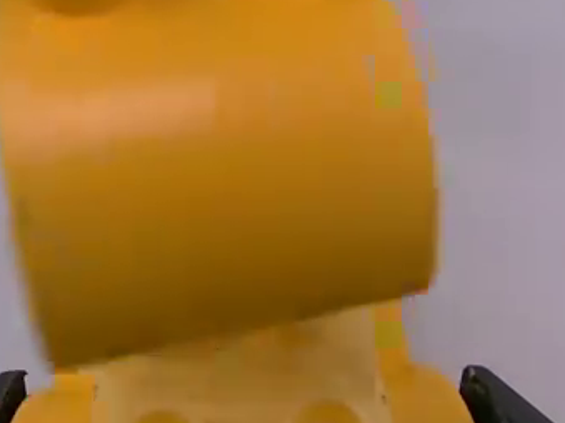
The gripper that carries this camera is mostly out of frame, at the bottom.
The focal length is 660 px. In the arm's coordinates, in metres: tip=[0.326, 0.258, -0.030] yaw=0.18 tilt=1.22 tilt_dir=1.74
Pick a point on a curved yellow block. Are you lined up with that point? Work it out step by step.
Curved yellow block: pixel (210, 180)
Spot straight below the gripper: (248, 408)
Error right in the picture ≈ -0.004 m
Error up in the picture ≈ -0.005 m, ignoring height (the point only appears above the landing spot because of the viewpoint)
Picture right, in the arm's axes = (cos(yaw), sin(yaw)) = (cos(0.18), sin(0.18)) = (0.984, 0.179)
Picture up, in the arm's axes = (-sin(yaw), cos(yaw)) = (-0.179, 0.984)
Move = error right · picture right + error up · picture up = -0.004 · (0.984, 0.179) + (-0.005) · (-0.179, 0.984) = (-0.003, -0.006) m
New position = tip + move = (0.326, 0.258) + (-0.003, -0.006) = (0.323, 0.252) m
Distance to move = √((-0.003)² + (-0.006)²) = 0.007 m
Lined up (within 0.02 m)? 0.007 < 0.02, so yes
